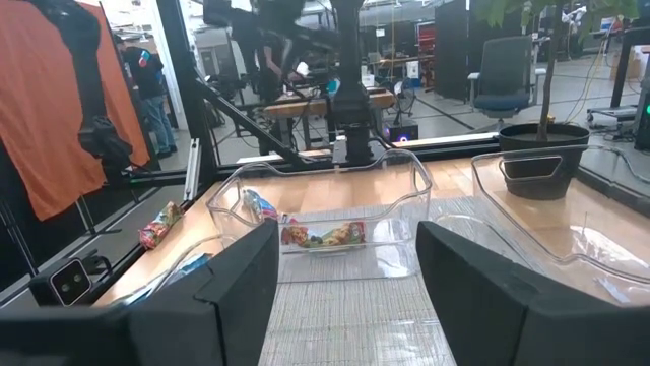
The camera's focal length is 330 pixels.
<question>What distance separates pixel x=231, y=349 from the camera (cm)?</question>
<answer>6.0 cm</answer>
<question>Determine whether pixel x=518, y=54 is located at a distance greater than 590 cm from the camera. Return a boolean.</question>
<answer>false</answer>
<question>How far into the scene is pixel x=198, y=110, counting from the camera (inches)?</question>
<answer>29.6 in</answer>
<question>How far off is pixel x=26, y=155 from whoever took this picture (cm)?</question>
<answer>217.1 cm</answer>
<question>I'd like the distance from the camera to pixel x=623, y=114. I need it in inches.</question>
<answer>108.1 in</answer>
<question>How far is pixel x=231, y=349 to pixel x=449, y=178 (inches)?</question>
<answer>25.5 in</answer>
